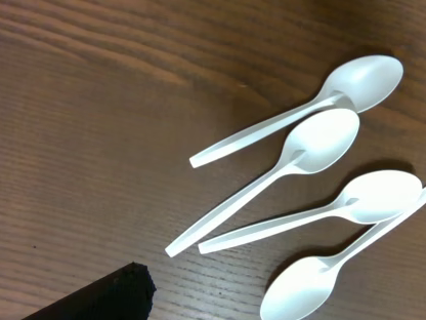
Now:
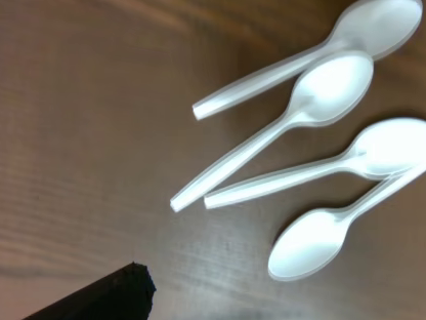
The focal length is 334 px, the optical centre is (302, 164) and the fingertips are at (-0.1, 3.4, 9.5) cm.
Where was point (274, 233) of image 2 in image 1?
[267, 279]
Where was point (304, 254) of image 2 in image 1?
[295, 301]
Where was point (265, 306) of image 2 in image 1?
out of view
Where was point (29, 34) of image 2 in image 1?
[38, 91]
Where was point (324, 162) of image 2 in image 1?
[314, 211]
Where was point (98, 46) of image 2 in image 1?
[104, 102]
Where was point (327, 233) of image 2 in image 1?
[317, 279]
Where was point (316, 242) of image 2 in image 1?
[308, 288]
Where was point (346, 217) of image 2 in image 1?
[336, 263]
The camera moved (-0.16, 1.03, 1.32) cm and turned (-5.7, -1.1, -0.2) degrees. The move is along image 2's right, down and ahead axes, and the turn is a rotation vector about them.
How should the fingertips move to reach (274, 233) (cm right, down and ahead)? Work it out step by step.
Match in image 1: (267, 279)
Lens distortion: small
Without the rotation = (267, 279) rotated by (5.7, 1.1, 0.2) degrees = (274, 243)
Disparity in y = 243 - 233 = 10 px
Pixels from centre = 243 - 164 = 79 px
Depth = (focal length * move down - pixels from centre * move ahead) / disparity = (334 * 1.03 - 79 * 1.32) / 10 = (344.02 - 104.28) / 10 = 239.74 / 10 = 24.0 cm
Right of the camera = (x - centre x) * depth / focal length = (274 - 302) * 24.0 / 334 = -2.0 cm
Down from the camera = (y - centre y) * depth / focal length = (233 - 164) * 24.0 / 334 = 5.0 cm
Offset = (right, down, depth) - fingertips = (-2.0, 5.0, 24.0) - (-0.1, 3.4, 9.5) = (-1.9, 1.6, 14.5) cm
Would closing now pinch that exact spot? no
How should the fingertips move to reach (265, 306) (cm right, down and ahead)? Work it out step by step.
Match in image 1: out of view, so can't triangulate
Estimated depth ~ 24.7 cm
Right of the camera = (x - centre x) * depth / focal length = (265 - 302) * 24.7 / 334 = -2.7 cm
Down from the camera = (y - centre y) * depth / focal length = (306 - 164) * 24.7 / 334 = 10.5 cm
Offset = (right, down, depth) - fingertips = (-2.7, 10.5, 24.7) - (-0.1, 3.4, 9.5) = (-2.6, 7.1, 15.2) cm
Would closing now pinch that exact spot? no
